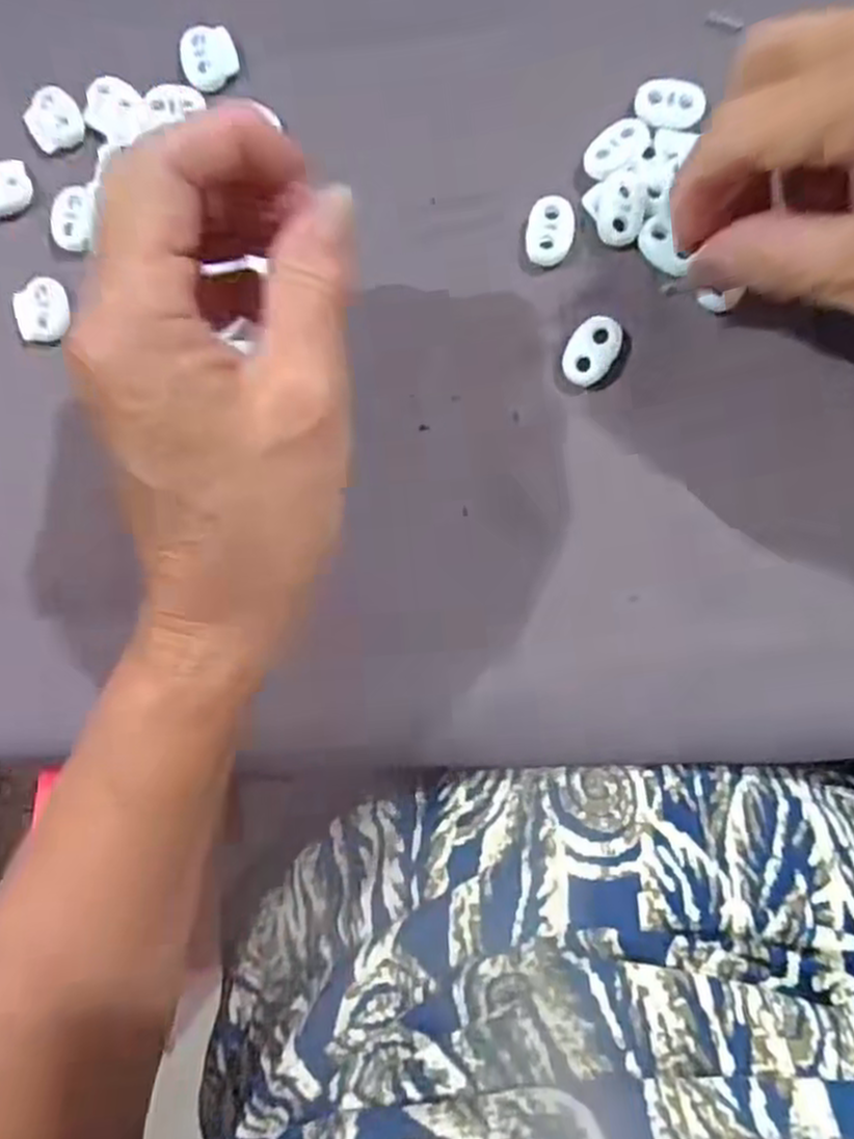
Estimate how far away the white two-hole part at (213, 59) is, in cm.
28.6
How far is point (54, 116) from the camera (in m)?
0.289
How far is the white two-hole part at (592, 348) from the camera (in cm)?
26.1
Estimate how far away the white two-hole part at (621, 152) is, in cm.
26.6
